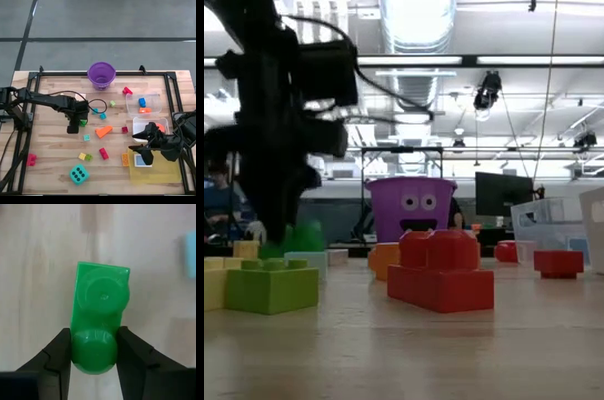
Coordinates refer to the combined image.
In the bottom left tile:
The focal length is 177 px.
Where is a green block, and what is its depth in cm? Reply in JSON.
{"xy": [101, 313], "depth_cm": 9.1}
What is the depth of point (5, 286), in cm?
12.8
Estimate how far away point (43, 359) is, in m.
0.066
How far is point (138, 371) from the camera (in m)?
0.064
